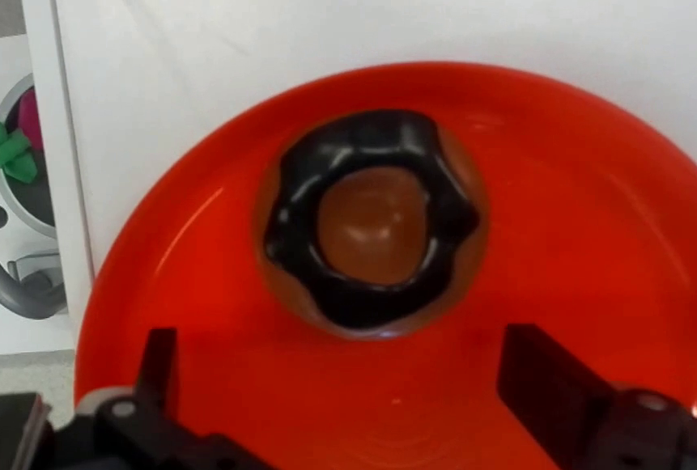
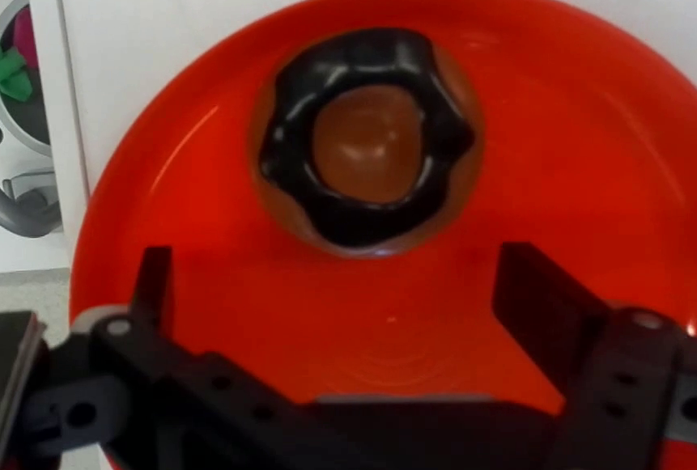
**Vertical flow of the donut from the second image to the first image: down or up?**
Down

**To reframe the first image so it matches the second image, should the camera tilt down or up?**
Down

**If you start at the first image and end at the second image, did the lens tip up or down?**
Down

